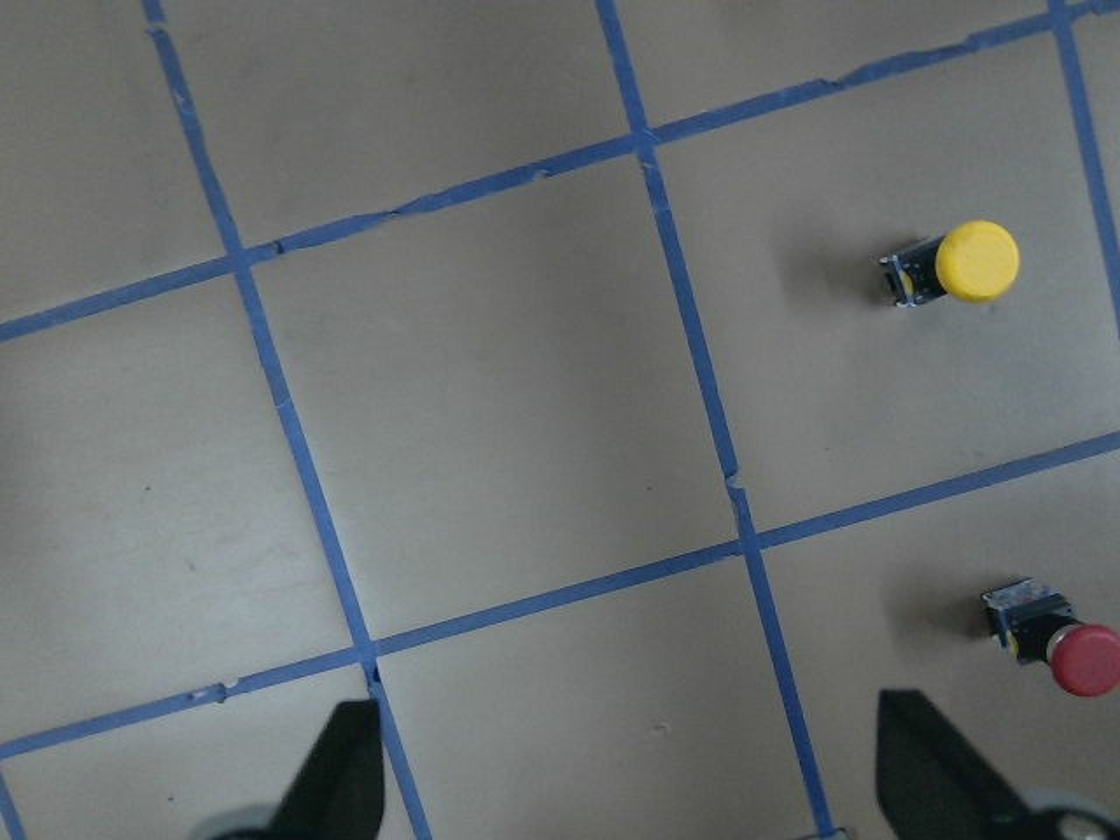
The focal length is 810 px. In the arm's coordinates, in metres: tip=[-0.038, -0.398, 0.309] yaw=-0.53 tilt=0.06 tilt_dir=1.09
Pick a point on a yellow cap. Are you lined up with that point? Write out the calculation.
Yellow cap: pixel (977, 254)
Going straight down, the gripper lands at: (587, 489)
Error right in the image ~ 0.184 m
Error up in the image ~ 0.119 m
Image right, in the arm's axes = (cos(yaw), sin(yaw)) = (cos(-0.53), sin(-0.53)) = (0.863, -0.506)
Image up, in the arm's axes = (-sin(yaw), cos(yaw)) = (0.506, 0.863)
Move = error right * image right + error up * image up = 0.184 * (0.863, -0.506) + 0.119 * (0.506, 0.863) = (0.219, 0.010) m
Goal = tip + move = (-0.038, -0.398) + (0.219, 0.010) = (0.181, -0.388) m
Distance to move = sqrt(0.219**2 + 0.010**2) = 0.219 m
Lined up (within 0.02 m)? 0.219 >= 0.02, so no
